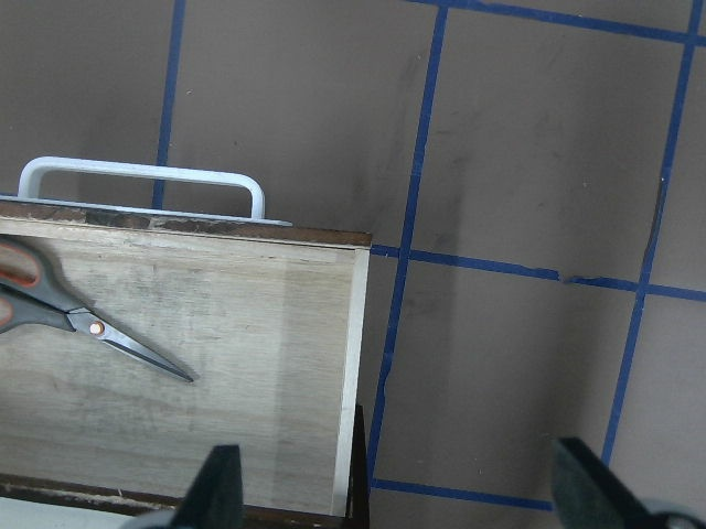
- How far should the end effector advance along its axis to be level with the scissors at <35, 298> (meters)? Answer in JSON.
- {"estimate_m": 0.215}
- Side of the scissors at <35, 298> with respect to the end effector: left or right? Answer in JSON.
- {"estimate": "left"}
